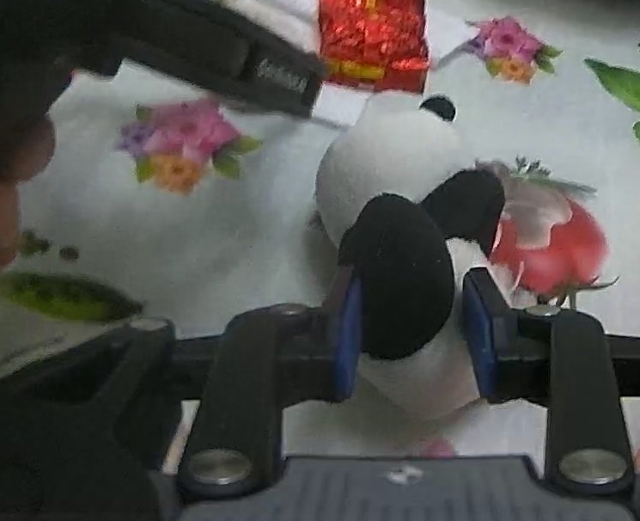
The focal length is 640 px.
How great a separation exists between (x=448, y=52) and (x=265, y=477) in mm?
292

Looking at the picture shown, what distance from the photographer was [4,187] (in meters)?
0.15

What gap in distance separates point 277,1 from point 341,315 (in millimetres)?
240

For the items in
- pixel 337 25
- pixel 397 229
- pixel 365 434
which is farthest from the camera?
pixel 337 25

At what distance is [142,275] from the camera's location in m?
0.23

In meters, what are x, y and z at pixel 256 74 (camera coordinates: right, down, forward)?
(-0.017, -0.046, 0.155)

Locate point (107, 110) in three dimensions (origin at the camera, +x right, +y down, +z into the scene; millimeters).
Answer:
(-96, -63, 268)

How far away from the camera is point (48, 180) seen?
0.24 meters

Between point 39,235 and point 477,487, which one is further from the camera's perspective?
point 39,235

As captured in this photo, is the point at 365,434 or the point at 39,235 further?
the point at 39,235

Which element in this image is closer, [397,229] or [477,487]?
[477,487]

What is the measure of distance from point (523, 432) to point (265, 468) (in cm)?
15.7

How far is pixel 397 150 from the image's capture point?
0.18 meters

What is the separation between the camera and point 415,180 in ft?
0.58

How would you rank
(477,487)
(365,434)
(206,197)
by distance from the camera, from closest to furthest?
(477,487) → (365,434) → (206,197)

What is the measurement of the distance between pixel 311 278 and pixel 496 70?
0.17 meters

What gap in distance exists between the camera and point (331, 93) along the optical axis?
0.29 m

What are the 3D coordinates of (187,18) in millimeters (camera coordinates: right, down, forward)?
(-32, -55, 140)

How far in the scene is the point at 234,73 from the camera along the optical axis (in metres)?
0.15

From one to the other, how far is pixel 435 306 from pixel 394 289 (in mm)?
10

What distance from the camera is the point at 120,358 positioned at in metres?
0.10

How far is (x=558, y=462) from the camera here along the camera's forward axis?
6.6 centimetres

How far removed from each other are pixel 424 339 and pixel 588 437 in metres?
0.08
